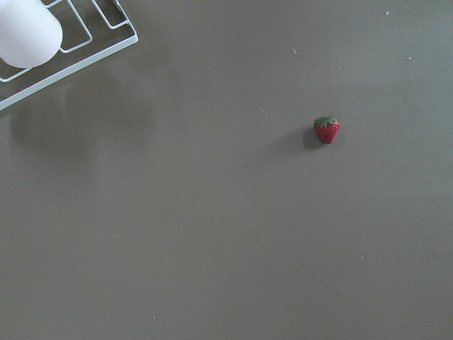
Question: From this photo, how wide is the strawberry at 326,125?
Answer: Approximately 1.2 inches.

